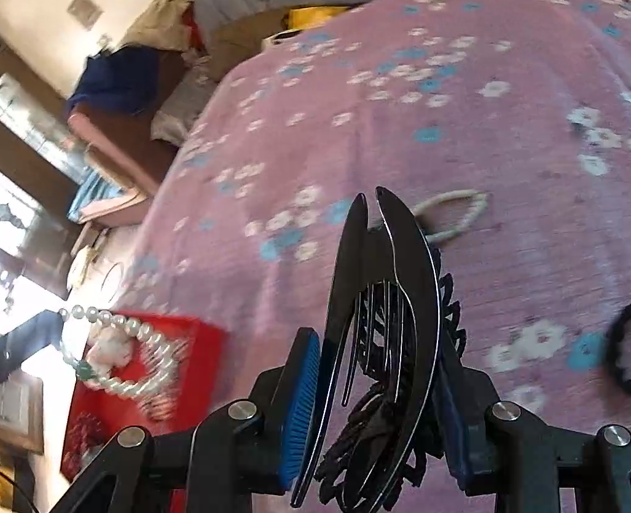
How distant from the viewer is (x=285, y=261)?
33.2 cm

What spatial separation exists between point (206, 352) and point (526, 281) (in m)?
0.26

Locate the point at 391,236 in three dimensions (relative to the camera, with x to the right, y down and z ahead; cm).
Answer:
(2.5, -0.7, 12.3)

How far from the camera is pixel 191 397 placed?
293mm

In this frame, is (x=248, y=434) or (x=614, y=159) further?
(x=614, y=159)

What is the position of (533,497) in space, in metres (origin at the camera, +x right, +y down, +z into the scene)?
(0.034, 0.041, 0.046)

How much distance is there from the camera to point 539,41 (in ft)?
0.92

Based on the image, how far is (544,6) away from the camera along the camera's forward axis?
0.30 metres

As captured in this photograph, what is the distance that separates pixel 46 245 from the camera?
9.552ft

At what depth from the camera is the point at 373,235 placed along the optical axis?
12.9cm

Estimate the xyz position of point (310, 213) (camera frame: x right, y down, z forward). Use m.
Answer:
(-0.005, -0.039, 0.344)

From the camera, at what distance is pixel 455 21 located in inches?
14.51

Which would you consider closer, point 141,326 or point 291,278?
point 291,278

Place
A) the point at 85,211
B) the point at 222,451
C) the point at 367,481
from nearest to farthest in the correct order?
the point at 222,451
the point at 367,481
the point at 85,211

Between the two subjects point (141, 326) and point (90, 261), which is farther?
point (90, 261)

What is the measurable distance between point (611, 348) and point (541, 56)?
273 millimetres

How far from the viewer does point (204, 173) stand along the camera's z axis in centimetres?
51.4

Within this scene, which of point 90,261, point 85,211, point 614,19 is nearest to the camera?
point 614,19

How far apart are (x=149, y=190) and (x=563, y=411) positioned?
6.928 feet

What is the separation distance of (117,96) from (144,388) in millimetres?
1669

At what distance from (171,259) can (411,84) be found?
34.8cm

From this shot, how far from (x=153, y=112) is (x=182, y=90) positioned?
19.1 cm

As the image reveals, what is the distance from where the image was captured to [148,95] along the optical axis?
164.7 centimetres
